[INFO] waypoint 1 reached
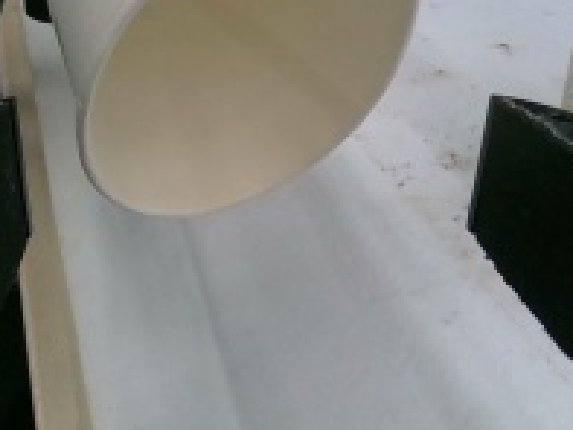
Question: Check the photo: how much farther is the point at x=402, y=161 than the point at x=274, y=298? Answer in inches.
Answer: 2.4 inches

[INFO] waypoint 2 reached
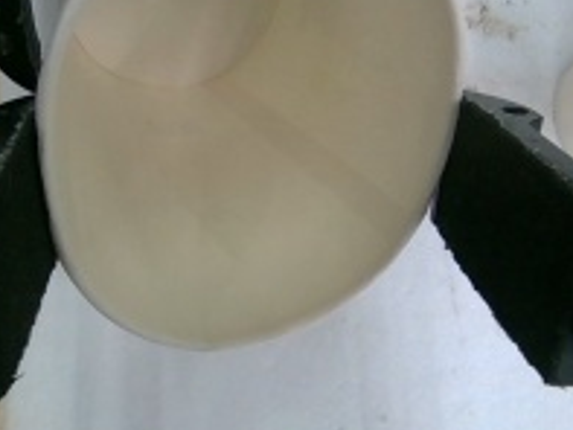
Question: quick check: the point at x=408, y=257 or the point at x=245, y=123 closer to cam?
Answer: The point at x=245, y=123

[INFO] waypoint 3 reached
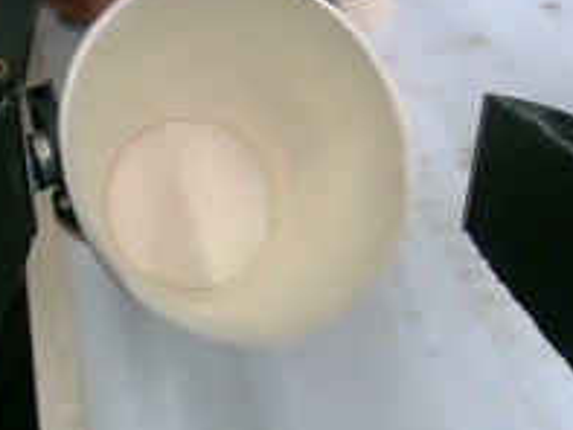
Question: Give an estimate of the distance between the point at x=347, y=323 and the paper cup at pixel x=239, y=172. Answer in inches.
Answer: 3.5 inches

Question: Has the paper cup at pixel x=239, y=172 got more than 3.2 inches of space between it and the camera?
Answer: Yes

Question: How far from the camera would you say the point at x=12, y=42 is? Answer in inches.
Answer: 5.6 inches

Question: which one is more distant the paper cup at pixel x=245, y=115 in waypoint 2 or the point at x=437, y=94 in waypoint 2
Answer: The paper cup at pixel x=245, y=115 in waypoint 2

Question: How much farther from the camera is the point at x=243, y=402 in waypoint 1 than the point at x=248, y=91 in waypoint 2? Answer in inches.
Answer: 1.8 inches

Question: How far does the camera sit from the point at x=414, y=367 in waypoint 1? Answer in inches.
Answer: 8.3 inches

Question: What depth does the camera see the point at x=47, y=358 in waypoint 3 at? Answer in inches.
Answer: 8.5 inches

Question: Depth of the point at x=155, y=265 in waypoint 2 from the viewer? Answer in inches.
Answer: 4.0 inches

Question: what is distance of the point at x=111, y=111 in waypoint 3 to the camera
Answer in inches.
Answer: 5.6 inches

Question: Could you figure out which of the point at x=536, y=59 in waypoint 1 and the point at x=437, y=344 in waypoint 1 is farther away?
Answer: The point at x=536, y=59 in waypoint 1

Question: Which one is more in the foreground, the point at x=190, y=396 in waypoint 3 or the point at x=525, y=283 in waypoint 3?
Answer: The point at x=525, y=283 in waypoint 3

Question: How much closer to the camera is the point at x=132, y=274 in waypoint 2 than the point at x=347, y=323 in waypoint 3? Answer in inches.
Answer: 5.3 inches

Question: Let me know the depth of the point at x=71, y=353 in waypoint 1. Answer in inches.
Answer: 8.1 inches

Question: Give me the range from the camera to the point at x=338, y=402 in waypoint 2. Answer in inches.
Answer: 7.9 inches

